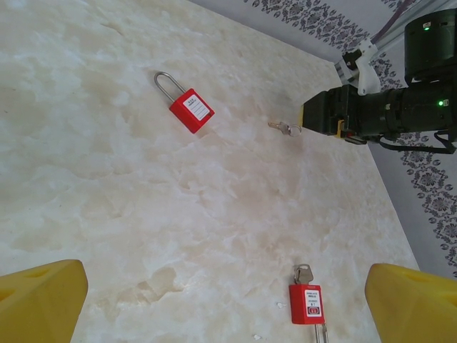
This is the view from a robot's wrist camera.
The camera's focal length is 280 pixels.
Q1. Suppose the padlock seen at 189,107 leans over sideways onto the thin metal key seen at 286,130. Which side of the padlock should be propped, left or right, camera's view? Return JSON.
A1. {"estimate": "right"}

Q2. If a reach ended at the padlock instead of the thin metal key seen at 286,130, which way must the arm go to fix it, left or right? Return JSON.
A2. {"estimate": "right"}

